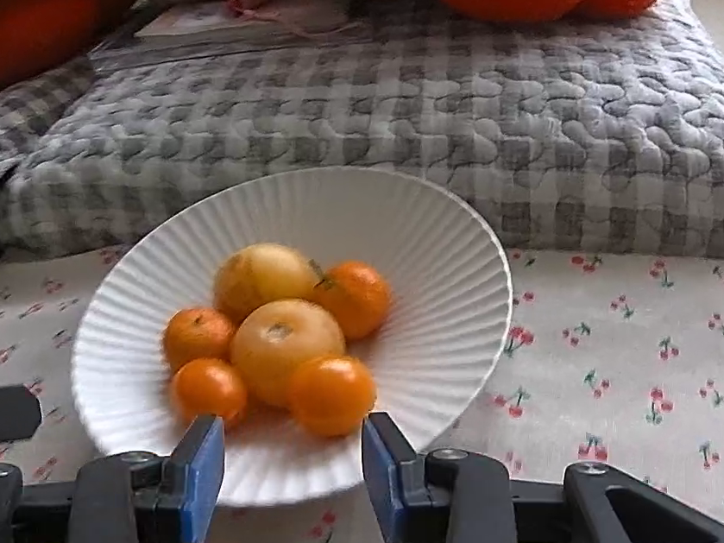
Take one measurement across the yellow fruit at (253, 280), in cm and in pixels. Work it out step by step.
Actual span ≈ 4.8 cm
Edge pixels: (215, 294), (309, 261)
Apparent span = √((309 - 215)² + (294 - 261)²) = 100 px
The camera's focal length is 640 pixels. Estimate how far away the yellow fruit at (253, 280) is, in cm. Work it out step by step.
Distance = focal length · actual span / apparent span = 640 · 4.8 / 100 = 30.7 cm
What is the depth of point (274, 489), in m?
0.23
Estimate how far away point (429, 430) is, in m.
0.23
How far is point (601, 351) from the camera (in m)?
0.28
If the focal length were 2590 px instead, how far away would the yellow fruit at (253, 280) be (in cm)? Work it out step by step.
Distance = focal length · actual span / apparent span = 2590 · 4.8 / 100 = 124.3 cm
